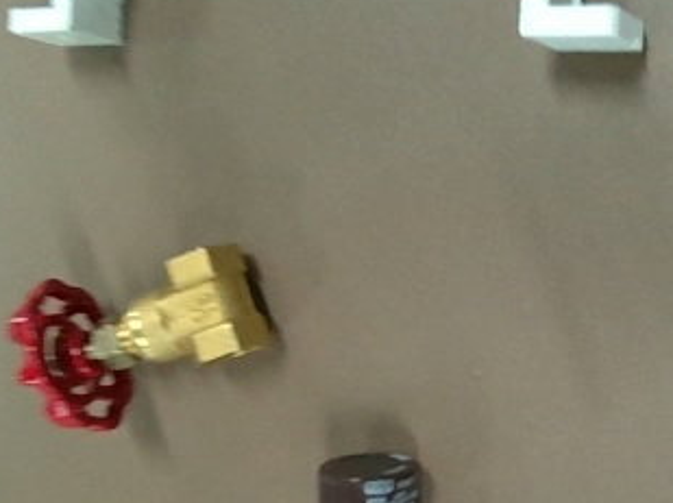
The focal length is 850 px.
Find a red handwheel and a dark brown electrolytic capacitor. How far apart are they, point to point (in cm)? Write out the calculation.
Red handwheel: pixel (88, 395), depth ~ 27.6 cm
Dark brown electrolytic capacitor: pixel (369, 493), depth ~ 24.1 cm
Offset across the image ~ 9.9 cm
Depth offset = 27.6 - 24.1 = 3.5 cm
Straight-line distance = sqrt(offset across the image**2 + depth offset**2) = sqrt(9.9**2 + 3.5**2) = 10.5 cm
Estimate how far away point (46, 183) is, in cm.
30.5
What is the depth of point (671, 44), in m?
0.221
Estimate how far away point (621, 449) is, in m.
0.241
